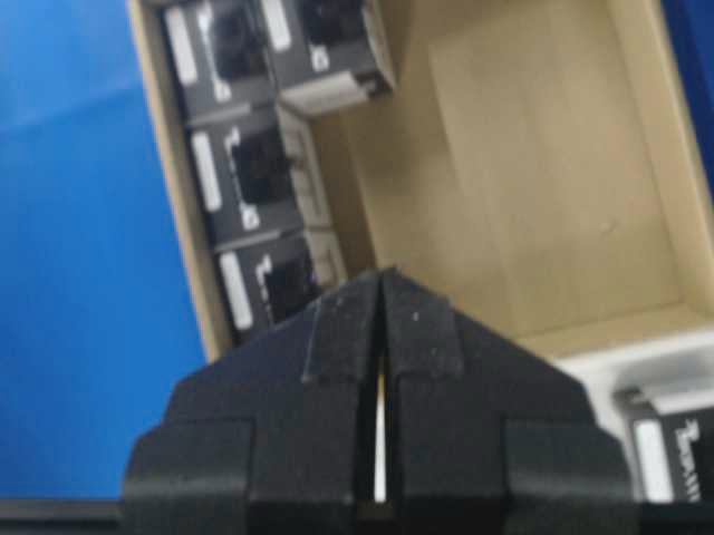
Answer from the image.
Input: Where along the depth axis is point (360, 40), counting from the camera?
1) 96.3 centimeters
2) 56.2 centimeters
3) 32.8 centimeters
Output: 3)
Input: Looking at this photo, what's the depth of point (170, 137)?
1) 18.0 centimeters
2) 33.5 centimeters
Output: 2)
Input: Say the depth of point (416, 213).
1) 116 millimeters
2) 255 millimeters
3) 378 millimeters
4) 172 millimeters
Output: 3)
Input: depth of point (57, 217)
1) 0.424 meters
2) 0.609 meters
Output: 1)
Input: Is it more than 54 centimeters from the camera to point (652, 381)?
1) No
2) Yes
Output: 1)
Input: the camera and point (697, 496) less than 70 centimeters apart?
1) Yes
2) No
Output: 1)
